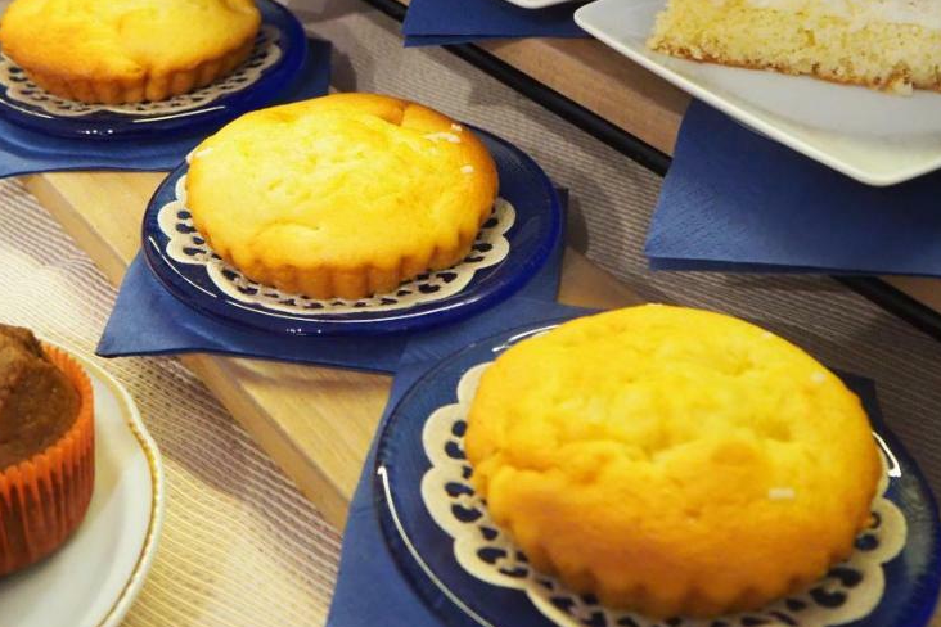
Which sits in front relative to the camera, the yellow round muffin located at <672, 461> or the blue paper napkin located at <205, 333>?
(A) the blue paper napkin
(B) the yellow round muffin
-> B
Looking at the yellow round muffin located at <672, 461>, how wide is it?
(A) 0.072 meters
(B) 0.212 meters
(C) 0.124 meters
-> C
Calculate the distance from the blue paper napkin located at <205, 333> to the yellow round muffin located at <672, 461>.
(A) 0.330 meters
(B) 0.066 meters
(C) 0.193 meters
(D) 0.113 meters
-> C
